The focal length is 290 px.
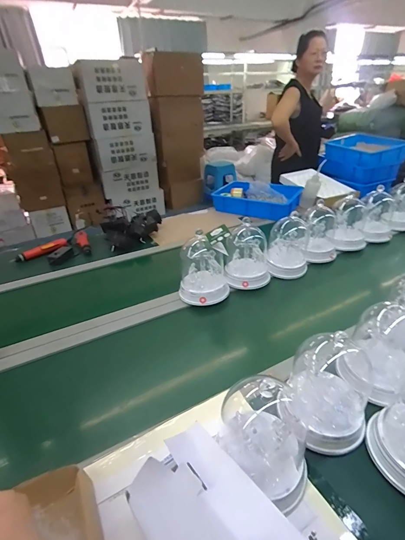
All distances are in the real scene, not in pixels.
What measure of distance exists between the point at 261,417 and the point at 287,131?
158.8 centimetres

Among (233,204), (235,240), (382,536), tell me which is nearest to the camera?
(382,536)

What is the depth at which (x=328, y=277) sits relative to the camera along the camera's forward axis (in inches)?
41.71

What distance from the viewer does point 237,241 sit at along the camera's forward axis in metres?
0.95

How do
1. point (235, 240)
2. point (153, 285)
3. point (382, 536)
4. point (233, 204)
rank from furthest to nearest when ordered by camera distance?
point (233, 204) > point (153, 285) > point (235, 240) > point (382, 536)

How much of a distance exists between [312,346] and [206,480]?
26.6 cm

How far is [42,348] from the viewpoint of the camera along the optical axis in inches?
29.27

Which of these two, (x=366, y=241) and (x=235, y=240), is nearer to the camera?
(x=235, y=240)

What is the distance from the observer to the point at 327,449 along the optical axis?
494 millimetres

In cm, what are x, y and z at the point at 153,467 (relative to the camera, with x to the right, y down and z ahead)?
(-6.4, 25.8, 38.3)

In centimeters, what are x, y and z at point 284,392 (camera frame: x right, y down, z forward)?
(12.6, 18.9, 45.2)

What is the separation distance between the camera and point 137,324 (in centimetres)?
82.3

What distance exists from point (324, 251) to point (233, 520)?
0.89 meters

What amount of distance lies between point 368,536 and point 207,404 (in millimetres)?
301

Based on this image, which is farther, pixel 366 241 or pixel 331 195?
pixel 331 195

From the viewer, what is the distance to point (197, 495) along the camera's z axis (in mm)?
363

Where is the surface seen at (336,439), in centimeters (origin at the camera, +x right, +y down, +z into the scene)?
(22.4, 28.4, 49.3)

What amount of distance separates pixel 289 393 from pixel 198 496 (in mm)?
187

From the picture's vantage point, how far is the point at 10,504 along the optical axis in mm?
327

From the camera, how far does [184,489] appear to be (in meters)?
0.37

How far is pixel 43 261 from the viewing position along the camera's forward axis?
1.11m

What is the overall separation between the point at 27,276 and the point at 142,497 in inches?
35.54
